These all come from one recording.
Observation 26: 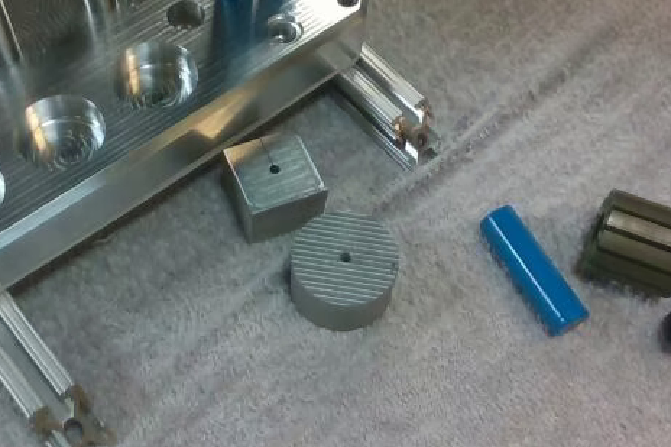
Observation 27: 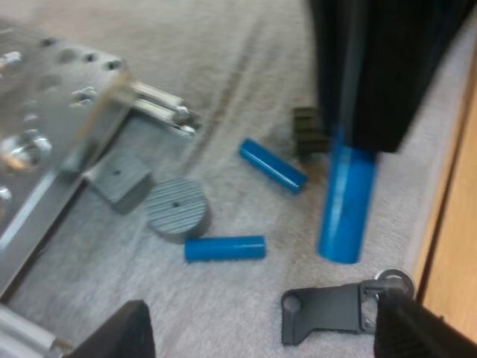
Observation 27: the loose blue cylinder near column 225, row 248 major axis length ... 6.4 cm
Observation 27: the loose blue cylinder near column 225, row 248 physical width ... 1.8 cm
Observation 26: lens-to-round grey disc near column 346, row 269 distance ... 39.6 cm
